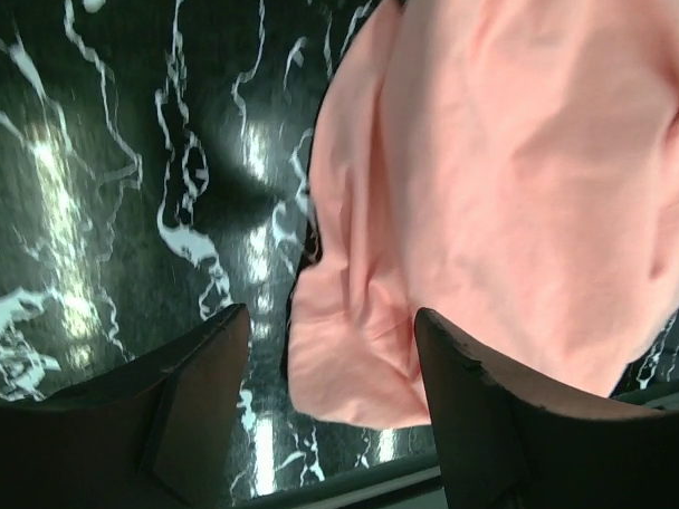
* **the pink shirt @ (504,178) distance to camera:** 23 centimetres.
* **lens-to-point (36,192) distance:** 18 centimetres.
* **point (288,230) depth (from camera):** 23 centimetres.
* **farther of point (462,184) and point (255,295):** Point (255,295).
